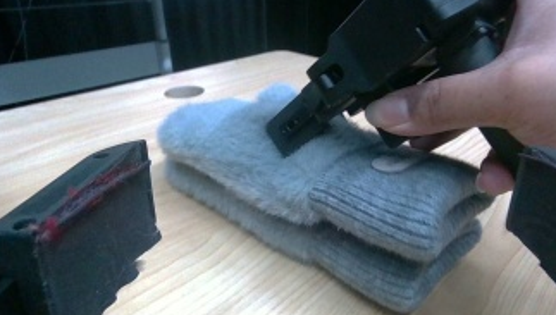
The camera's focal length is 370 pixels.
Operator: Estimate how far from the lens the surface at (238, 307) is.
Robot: approx. 18.8 cm
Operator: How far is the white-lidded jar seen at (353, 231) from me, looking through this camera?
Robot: no white-lidded jar visible
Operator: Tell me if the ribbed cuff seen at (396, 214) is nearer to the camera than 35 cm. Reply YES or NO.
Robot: YES
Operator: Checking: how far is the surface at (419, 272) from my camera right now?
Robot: approx. 17.1 cm
